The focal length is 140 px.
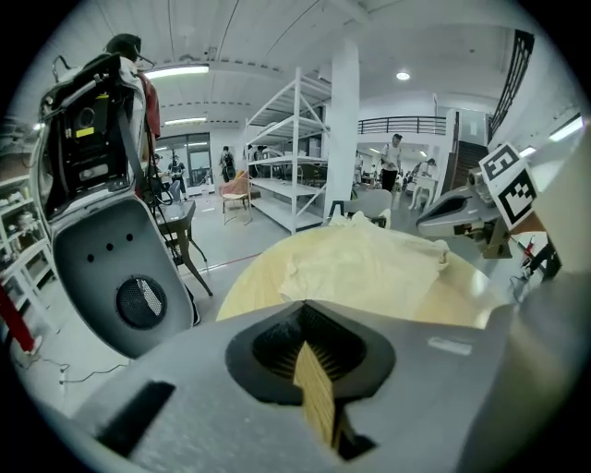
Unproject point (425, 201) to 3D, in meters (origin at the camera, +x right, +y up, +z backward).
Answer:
(2.650, 0.712, -2.288)

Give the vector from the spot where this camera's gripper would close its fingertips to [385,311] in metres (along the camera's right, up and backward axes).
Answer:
(0.111, -0.050, -0.049)

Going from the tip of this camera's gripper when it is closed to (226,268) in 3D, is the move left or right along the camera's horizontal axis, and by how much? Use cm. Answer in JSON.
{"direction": "left", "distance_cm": 73.8}

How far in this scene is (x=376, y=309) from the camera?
0.535ft

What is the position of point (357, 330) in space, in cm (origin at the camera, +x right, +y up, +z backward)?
(3.2, -5.2, -6.4)

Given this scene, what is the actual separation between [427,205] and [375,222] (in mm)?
2591

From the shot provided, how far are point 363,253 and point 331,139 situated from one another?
64.21 inches

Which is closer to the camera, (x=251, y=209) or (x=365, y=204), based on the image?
(x=365, y=204)

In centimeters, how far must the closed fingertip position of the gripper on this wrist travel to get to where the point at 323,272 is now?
12.6

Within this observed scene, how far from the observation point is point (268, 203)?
296.2cm

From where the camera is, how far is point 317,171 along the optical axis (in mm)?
2273

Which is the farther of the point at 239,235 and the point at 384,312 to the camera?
the point at 239,235

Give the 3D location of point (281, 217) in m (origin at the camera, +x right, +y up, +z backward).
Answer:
(-0.271, 0.290, -2.191)

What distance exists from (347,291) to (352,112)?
1786 mm

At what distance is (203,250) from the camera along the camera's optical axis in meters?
1.559

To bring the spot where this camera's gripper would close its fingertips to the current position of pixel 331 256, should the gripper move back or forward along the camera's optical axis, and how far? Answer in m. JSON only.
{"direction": "forward", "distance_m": 0.156}

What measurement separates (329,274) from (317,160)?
5.438ft

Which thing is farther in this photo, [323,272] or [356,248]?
[356,248]

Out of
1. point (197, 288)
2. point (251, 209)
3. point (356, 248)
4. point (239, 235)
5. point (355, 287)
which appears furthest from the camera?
point (251, 209)

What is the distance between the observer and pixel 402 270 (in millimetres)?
226

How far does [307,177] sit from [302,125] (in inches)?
39.57

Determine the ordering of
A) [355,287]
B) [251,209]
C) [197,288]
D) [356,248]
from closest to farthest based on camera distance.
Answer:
[355,287] < [356,248] < [197,288] < [251,209]

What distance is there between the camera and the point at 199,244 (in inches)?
66.11

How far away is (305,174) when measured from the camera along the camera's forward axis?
2.355 meters

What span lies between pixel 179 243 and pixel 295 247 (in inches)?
34.41

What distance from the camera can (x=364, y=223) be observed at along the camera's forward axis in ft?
1.277

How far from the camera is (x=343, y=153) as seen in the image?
1.396m
